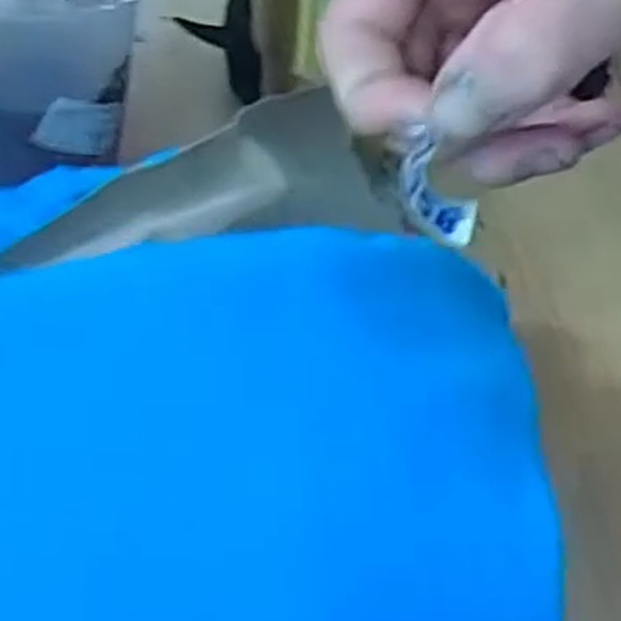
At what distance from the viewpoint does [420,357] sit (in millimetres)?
269

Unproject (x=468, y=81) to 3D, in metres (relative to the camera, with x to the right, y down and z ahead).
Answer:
(0.036, -0.052, 0.222)

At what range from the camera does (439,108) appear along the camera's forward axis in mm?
230

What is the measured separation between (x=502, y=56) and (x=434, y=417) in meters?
0.095

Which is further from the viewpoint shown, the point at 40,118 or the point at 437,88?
the point at 40,118

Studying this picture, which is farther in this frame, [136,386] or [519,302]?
[519,302]

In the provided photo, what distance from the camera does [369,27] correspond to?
0.243 m

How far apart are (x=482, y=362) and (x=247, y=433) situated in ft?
0.253

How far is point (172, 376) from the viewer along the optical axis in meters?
0.240

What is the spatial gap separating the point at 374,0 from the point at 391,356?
3.65 inches

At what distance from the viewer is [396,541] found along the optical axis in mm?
234

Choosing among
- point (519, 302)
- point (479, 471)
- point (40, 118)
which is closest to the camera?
point (479, 471)

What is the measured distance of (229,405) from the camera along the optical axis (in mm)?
241

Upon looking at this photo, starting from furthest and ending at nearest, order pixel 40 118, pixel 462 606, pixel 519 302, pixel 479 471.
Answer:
pixel 519 302
pixel 40 118
pixel 479 471
pixel 462 606

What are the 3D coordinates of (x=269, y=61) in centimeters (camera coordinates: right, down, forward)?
(-2.2, -13.2, 51.2)

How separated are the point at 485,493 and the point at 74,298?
0.369ft

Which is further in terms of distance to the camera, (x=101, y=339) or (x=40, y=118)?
(x=40, y=118)

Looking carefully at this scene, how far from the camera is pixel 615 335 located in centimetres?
53.2

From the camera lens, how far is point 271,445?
239 millimetres

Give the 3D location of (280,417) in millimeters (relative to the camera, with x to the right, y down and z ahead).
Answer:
(-8, 26, 244)

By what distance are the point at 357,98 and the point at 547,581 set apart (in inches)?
4.87

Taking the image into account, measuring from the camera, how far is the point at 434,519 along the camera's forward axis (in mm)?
241
